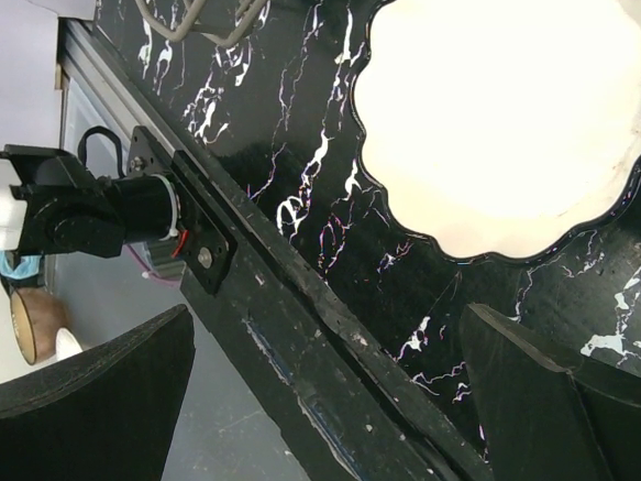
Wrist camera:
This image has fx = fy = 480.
The white rounded dish seen at (x=520, y=88) is out of line with the gripper, and to fix that it must be moved in the image to the left.
From the camera's view, the dish rack seen at (x=247, y=14) is located, with respect to the hand, on the left.
the on-screen vertical direction for getting the white rounded dish seen at (x=520, y=88) to the dish rack seen at (x=247, y=14) is up
toward the dish rack seen at (x=247, y=14), the camera-relative depth direction for the white rounded dish seen at (x=520, y=88): farther
